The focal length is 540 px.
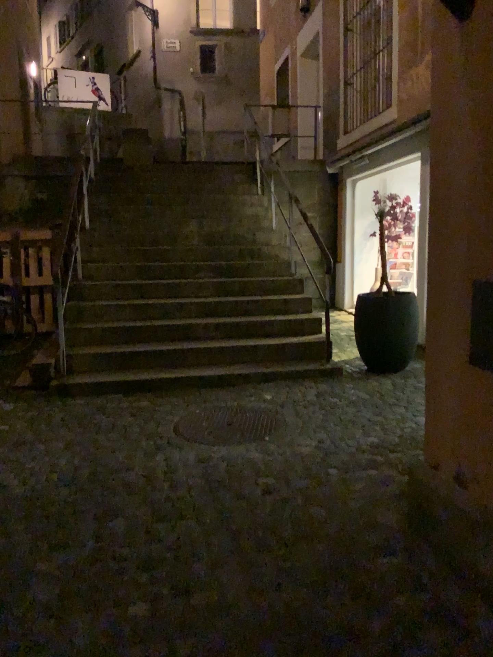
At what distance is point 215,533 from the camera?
2287mm

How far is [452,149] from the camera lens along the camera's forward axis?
74.8 inches

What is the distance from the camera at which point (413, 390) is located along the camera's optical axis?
161 inches

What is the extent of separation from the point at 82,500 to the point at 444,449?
1.66 m

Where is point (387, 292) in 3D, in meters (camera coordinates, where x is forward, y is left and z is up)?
(4.68, -1.23, 0.25)

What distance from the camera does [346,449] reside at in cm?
309

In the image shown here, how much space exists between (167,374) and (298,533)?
8.00 feet

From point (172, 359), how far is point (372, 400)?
69.3 inches

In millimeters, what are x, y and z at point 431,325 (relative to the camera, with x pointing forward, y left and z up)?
(2064, -709, -18)

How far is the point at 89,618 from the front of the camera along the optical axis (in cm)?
182

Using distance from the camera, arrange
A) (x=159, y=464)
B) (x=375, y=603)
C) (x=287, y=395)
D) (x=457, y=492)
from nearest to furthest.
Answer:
(x=375, y=603) → (x=457, y=492) → (x=159, y=464) → (x=287, y=395)

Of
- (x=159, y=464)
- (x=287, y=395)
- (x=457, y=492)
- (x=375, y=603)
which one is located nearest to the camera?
(x=375, y=603)

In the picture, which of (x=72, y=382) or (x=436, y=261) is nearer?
(x=436, y=261)

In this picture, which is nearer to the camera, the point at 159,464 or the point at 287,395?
the point at 159,464

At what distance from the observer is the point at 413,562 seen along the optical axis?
2055mm

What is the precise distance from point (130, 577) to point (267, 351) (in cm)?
296

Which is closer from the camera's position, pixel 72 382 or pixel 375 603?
pixel 375 603

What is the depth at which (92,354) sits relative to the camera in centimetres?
466

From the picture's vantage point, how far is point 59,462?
299 centimetres

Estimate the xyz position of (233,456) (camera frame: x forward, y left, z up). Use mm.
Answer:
(3053, 66, -765)

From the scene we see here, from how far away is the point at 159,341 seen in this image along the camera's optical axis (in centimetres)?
488

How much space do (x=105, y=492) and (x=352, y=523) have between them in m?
1.19

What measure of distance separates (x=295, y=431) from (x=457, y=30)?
234cm
